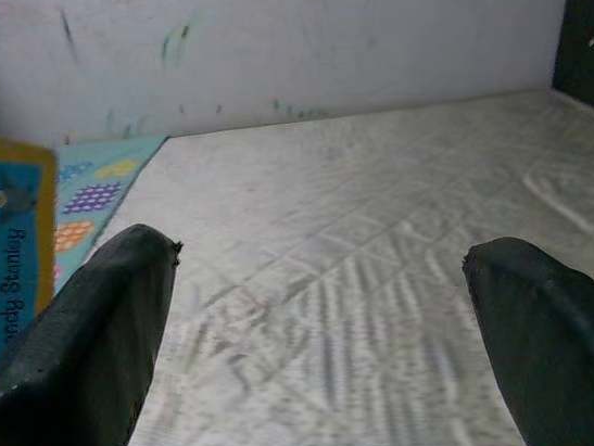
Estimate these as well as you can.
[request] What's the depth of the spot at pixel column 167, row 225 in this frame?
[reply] 93.4 centimeters
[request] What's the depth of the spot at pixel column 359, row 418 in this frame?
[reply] 50.2 centimeters
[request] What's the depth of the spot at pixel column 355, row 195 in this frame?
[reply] 93.7 centimeters
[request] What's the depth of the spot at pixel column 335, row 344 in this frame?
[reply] 59.9 centimeters
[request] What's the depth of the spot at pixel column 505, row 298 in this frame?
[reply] 8.7 centimeters
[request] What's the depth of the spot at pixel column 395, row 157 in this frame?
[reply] 106.6 centimeters
